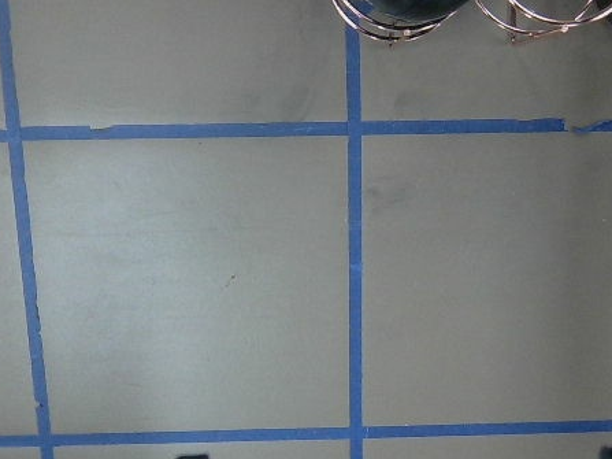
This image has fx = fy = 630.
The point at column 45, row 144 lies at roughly 0.47m from the camera.
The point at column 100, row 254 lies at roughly 0.49m from the camera.
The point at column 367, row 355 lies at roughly 0.49m from the camera.
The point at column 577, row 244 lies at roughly 0.46m from the camera.
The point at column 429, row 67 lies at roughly 0.45m from the camera.
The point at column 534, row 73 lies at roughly 0.44m from the camera.
